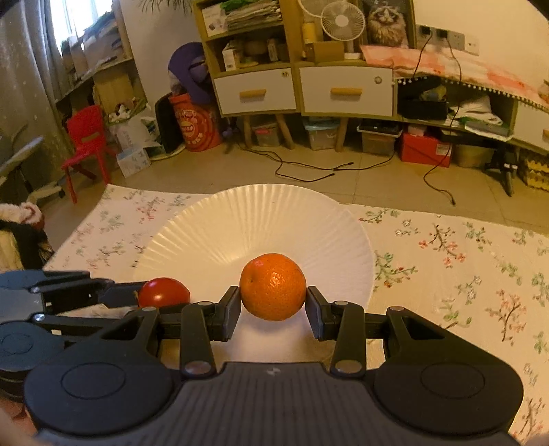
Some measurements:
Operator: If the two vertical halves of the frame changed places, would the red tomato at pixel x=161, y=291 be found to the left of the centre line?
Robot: no
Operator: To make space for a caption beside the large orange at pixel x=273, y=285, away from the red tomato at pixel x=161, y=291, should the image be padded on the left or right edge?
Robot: right
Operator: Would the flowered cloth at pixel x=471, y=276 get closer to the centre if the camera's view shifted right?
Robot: yes
